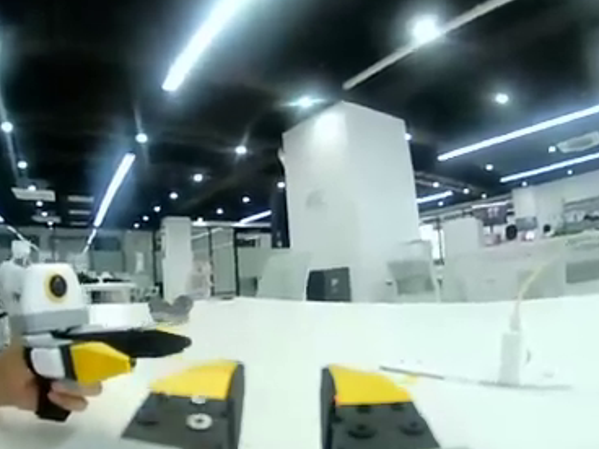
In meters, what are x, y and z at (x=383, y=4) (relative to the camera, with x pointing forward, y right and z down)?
(2.225, 0.687, -1.706)

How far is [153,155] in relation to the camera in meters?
4.148

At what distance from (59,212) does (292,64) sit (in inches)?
172.52

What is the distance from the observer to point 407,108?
12.220ft

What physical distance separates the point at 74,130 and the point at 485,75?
4.635m

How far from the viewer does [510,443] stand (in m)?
0.195

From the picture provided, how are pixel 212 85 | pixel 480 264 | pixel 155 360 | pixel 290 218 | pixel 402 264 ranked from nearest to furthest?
pixel 155 360, pixel 480 264, pixel 402 264, pixel 212 85, pixel 290 218

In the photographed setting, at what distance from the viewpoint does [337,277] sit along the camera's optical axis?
9.251 feet

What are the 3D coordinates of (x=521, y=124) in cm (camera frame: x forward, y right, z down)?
(397.6, 317.3, -135.4)

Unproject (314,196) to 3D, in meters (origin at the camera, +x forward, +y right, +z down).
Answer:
(3.481, 0.159, -0.287)

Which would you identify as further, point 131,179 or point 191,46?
point 131,179

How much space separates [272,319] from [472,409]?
762mm

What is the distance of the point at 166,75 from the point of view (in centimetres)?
268.2

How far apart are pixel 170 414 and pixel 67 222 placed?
5.873 meters

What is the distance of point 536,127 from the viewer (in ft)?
12.740

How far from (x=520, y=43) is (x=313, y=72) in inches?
87.58

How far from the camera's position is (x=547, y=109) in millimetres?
3793

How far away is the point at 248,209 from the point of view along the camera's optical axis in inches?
206.53

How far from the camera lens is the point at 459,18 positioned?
7.425 feet

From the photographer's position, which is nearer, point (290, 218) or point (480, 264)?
point (480, 264)

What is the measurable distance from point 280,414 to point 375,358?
0.233 m

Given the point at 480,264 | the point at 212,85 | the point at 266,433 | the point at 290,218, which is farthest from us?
the point at 290,218

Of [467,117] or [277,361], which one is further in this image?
[467,117]
